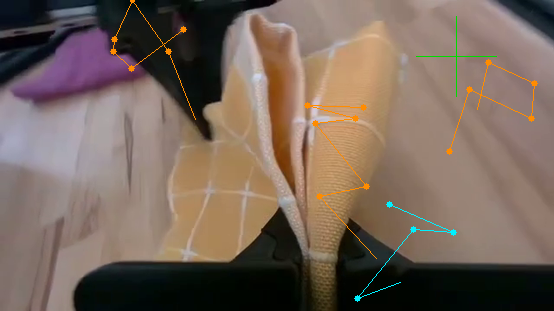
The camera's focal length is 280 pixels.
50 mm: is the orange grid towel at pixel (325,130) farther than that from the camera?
Yes

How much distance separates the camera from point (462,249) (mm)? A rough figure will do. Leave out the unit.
124

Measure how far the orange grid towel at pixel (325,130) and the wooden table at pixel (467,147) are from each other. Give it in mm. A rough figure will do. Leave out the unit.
100

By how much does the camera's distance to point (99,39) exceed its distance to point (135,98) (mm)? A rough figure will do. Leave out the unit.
79

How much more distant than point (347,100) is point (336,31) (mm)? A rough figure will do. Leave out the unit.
134

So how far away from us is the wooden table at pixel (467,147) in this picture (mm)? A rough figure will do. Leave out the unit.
144

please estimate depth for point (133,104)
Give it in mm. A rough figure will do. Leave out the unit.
285

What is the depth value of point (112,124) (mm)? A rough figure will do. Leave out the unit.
282

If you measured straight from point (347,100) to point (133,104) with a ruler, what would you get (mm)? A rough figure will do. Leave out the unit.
262

